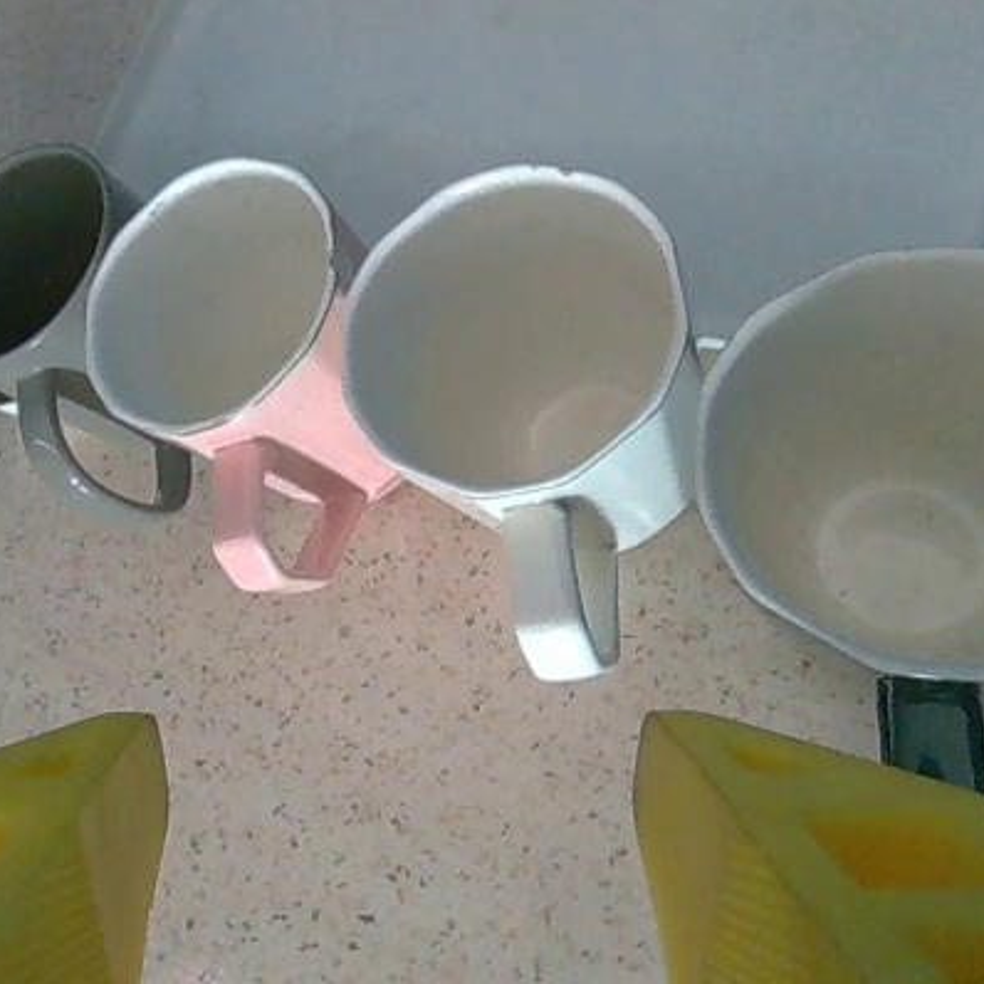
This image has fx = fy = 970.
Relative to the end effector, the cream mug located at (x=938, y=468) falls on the right.
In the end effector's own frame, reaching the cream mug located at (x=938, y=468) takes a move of 0.146 m right, 0.057 m down and 0.154 m forward.
